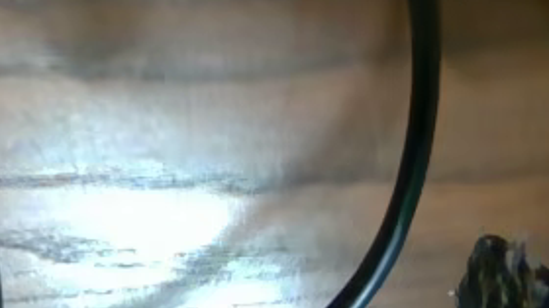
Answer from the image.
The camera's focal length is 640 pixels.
Operator: How far is the spot at pixel 338,307 from where the picture was taken?
A. 15.5 centimetres
B. 31.7 centimetres
Robot: A
Operator: Report the depth value at the spot at pixel 77,201.
A. 29.9 centimetres
B. 14.0 centimetres
C. 64.1 centimetres
D. 6.5 centimetres
Robot: B
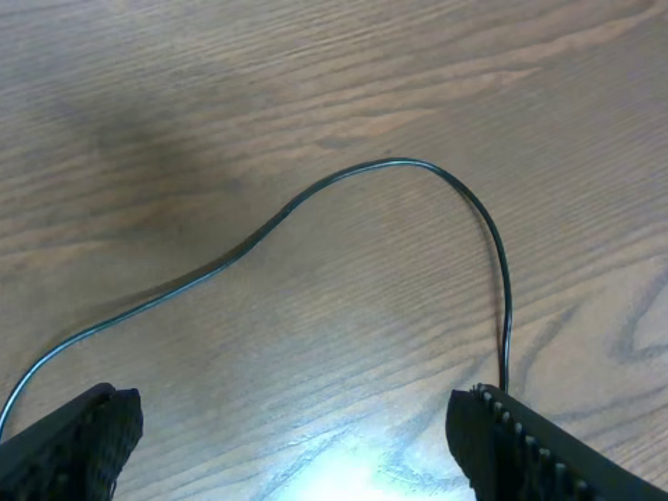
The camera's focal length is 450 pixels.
Operator: How far is the spot at pixel 388,267 from where the picture was taken?
A. 33.1 centimetres
B. 20.9 centimetres
Robot: A
Operator: Report the depth value at the spot at pixel 270,132.
A. 56.7 centimetres
B. 34.1 centimetres
C. 94.4 centimetres
Robot: B
